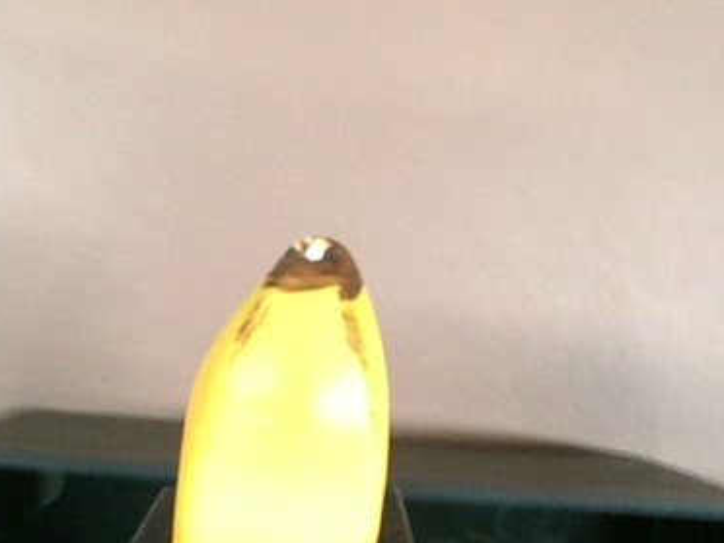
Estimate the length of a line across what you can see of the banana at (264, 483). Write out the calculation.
True size ≈ 3.6 cm
Edges: (178, 479), (388, 491)
Size in pixels = √((388 − 178)² + (491 − 479)²) = 210 px
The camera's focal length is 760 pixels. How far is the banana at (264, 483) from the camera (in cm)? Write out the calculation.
Depth = focal length × true size ÷ size in pixels = 760 × 3.6 ÷ 210 = 13.0 cm
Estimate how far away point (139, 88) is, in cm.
32.3
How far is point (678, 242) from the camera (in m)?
0.344
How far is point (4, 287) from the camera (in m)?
0.320
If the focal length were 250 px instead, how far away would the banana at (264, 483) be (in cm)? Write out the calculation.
Depth = focal length × true size ÷ size in pixels = 250 × 3.6 ÷ 210 = 4.3 cm
